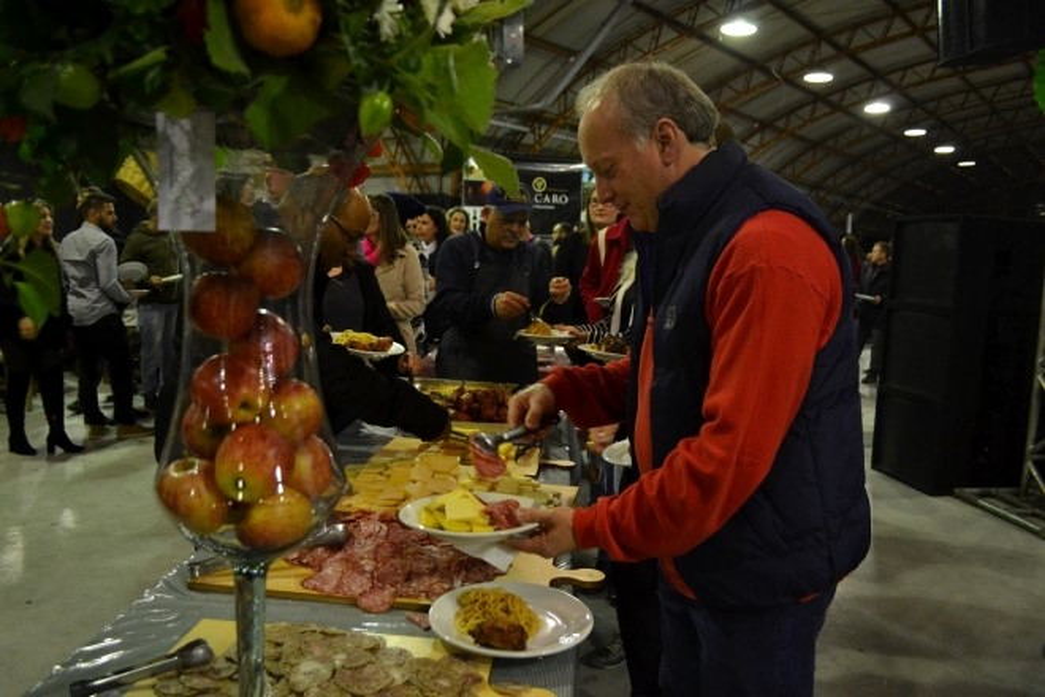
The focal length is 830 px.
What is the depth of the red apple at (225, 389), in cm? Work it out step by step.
Endpoints: (191, 389), (270, 389)
True size ≈ 8.1 cm
Size in the image = 270 − 191 = 79 px
Distance = focal length × true size ÷ size in the image = 830 × 8.1 ÷ 79 = 85.1 cm
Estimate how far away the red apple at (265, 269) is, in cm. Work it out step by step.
Endpoints: (269, 229), (269, 300)
True size ≈ 7.5 cm
Size in the image = 300 − 229 = 71 px
Distance = focal length × true size ÷ size in the image = 830 × 7.5 ÷ 71 = 87.7 cm
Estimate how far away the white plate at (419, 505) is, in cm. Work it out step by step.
Endpoints: (397, 517), (536, 524)
True size ≈ 26.7 cm
Size in the image = √((536 − 397)² + (524 − 517)²) = 139 px
Distance = focal length × true size ÷ size in the image = 830 × 26.7 ÷ 139 = 159.4 cm
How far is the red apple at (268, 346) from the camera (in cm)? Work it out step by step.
Endpoints: (241, 336), (291, 372)
True size ≈ 6.5 cm
Size in the image = √((291 − 241)² + (372 − 336)²) = 62 px
Distance = focal length × true size ÷ size in the image = 830 × 6.5 ÷ 62 = 87.0 cm
